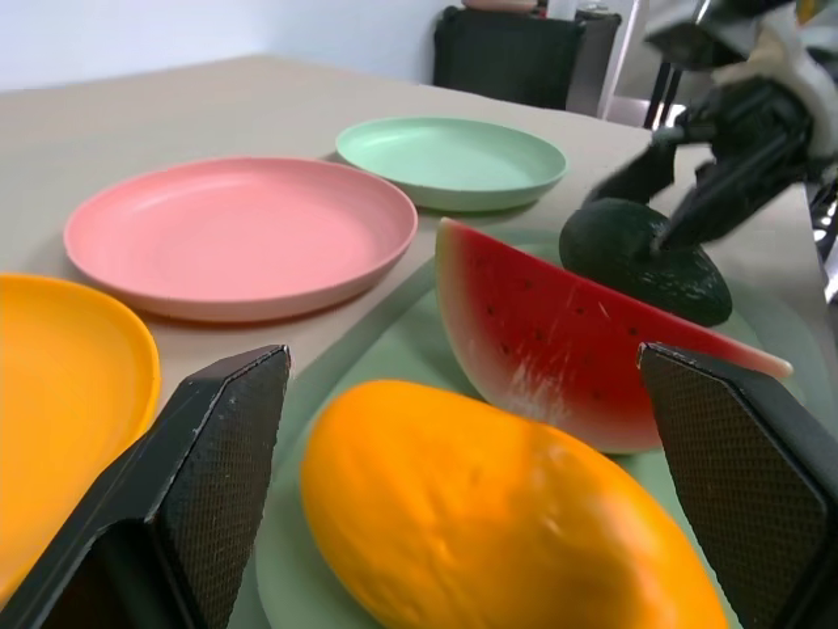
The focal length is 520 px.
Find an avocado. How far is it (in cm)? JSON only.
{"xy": [604, 241], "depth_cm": 25.6}
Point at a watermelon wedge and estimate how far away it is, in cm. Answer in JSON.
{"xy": [545, 340], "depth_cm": 20.0}
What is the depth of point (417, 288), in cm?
28.6
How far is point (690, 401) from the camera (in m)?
0.08
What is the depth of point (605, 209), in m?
0.26
